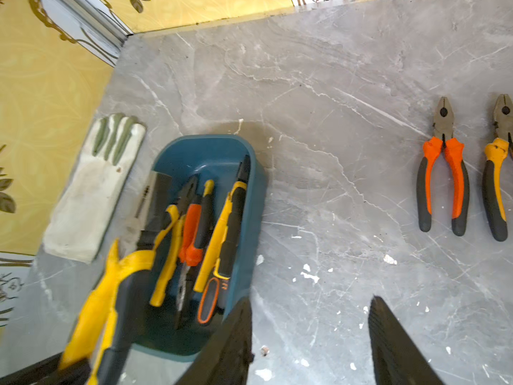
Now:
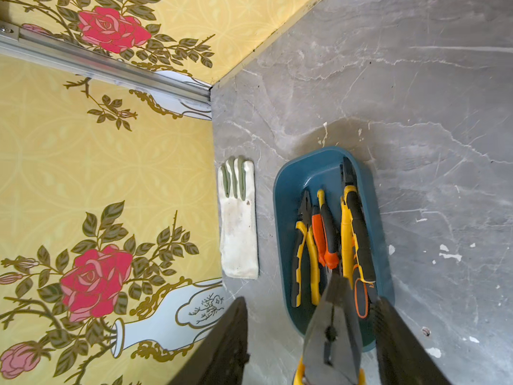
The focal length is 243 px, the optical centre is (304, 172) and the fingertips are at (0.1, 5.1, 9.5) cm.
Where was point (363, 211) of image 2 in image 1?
[244, 207]
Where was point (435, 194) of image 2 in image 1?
[315, 216]
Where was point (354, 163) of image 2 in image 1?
[252, 163]
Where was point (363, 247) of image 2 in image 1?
[230, 241]
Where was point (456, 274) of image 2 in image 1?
[309, 294]
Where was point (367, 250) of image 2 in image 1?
[233, 245]
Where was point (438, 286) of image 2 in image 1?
[290, 305]
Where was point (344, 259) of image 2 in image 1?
[207, 256]
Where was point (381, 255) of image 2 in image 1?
[246, 261]
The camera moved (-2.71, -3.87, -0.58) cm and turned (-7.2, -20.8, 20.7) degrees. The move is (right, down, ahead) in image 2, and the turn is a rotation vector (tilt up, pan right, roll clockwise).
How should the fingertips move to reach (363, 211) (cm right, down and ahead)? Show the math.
In image 1: (244, 207)
Lens distortion: small
Without the rotation = (244, 207) rotated by (7.2, 20.8, -20.7) degrees = (342, 179)
Shift in y = 179 - 211 = -32 px
Pixels from centre = 179 - 172 = 7 px
Depth = (focal length * move down - pixels from centre * move ahead) / shift = (243 * (-3.87) - 7 * (-0.58)) / (-32) = (-940.41 - (-4.06)) / (-32) = -936.35 / (-32) = 29.3 cm
Right of the camera ≈ 7.1 cm
Down from the camera ≈ 4.4 cm
From the fingertips = (right, down, depth) - fingertips = (7.1, 4.4, 29.3) - (0.1, 5.1, 9.5) = (7.0, -0.7, 19.8) cm
Between the fingers? no
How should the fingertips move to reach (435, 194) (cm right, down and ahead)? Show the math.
In image 1: (315, 216)
Lens distortion: small
Without the rotation = (315, 216) rotated by (7.2, 20.8, -20.7) degrees = (417, 164)
Shift in y = 164 - 194 = -30 px
Pixels from centre = 164 - 172 = -8 px
Depth = (focal length * move down - pixels from centre * move ahead) / shift = (243 * (-3.87) - (-8) * (-0.58)) / (-30) = (-940.41 - 4.64) / (-30) = -945.05 / (-30) = 31.5 cm
Right of the camera ≈ 16.9 cm
Down from the camera ≈ 2.6 cm
From the fingertips = (right, down, depth) - fingertips = (16.9, 2.6, 31.5) - (0.1, 5.1, 9.5) = (16.8, -2.5, 22.0) cm
Between the fingers? no
